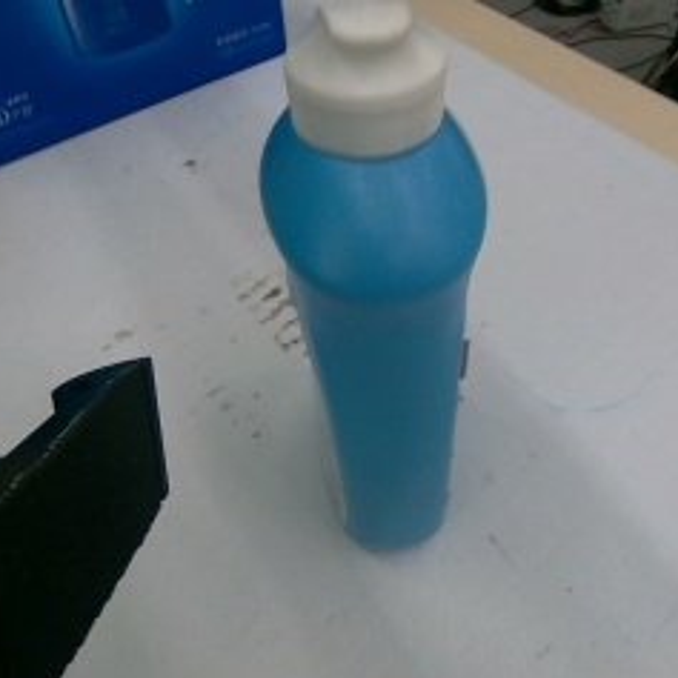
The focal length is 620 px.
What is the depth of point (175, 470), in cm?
27.7
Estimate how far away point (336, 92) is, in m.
0.111
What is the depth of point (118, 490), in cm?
8.3
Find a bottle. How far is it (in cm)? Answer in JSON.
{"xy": [381, 287], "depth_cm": 12.9}
